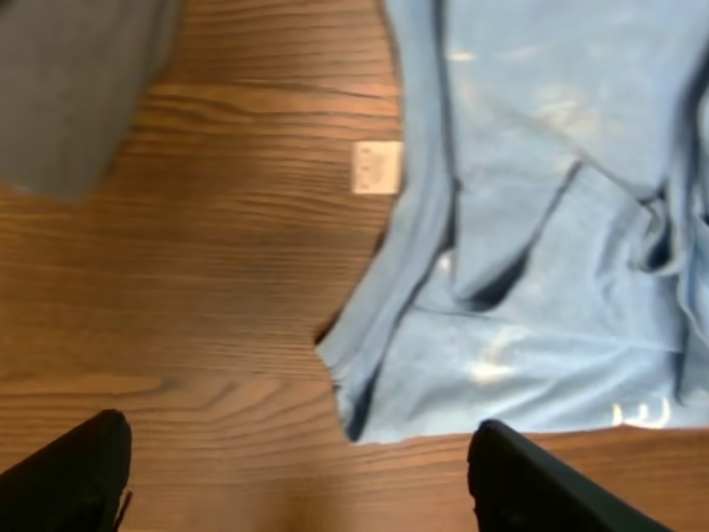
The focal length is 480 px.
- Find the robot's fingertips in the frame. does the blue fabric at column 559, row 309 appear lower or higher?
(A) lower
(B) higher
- (B)
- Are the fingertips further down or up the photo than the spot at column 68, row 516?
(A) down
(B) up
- (B)
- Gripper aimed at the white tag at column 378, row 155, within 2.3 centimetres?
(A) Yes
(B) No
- (B)
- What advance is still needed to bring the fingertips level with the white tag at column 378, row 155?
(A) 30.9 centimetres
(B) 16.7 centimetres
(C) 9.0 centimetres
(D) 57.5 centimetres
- (B)
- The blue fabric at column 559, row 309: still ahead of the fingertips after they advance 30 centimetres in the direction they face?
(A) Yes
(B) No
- (B)
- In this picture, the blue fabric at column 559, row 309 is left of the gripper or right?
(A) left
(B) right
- (B)
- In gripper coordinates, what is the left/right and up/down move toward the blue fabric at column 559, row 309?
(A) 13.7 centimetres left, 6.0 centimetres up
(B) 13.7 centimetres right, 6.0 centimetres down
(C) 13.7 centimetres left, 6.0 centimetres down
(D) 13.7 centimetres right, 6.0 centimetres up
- (B)
